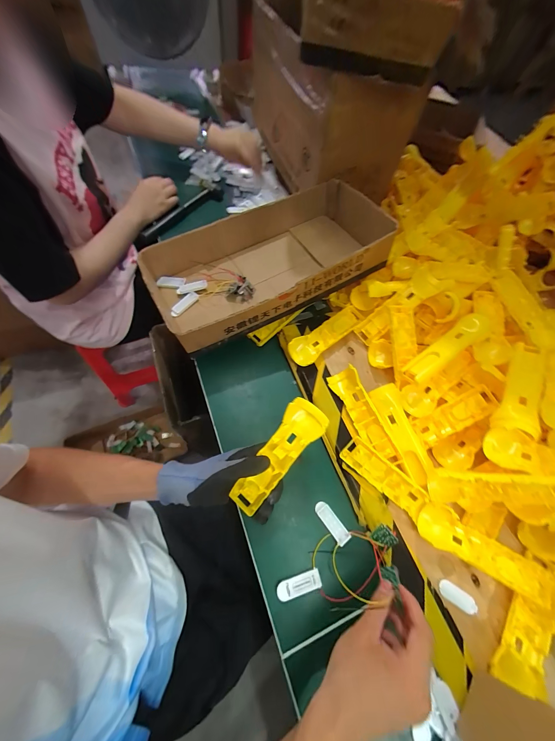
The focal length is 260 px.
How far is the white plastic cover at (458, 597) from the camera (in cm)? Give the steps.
Endpoints: (438, 584), (478, 611)
Physical span ≈ 6.3 cm
Span in the image = √((478 - 438)² + (611 - 584)²) = 48 px
Depth = focal length × physical span / span in the image = 260 × 6.3 / 48 = 34.1 cm
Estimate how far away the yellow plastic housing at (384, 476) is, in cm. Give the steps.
Endpoints: (345, 447), (421, 510)
Physical span ≈ 14.2 cm
Span in the image = √((421 - 345)² + (510 - 447)²) = 99 px
Depth = focal length × physical span / span in the image = 260 × 14.2 / 99 = 37.3 cm
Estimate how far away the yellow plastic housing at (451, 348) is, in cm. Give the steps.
Endpoints: (410, 376), (486, 317)
Physical span ≈ 16.0 cm
Span in the image = √((486 - 410)² + (376 - 317)²) = 96 px
Depth = focal length × physical span / span in the image = 260 × 16.0 / 96 = 43.3 cm
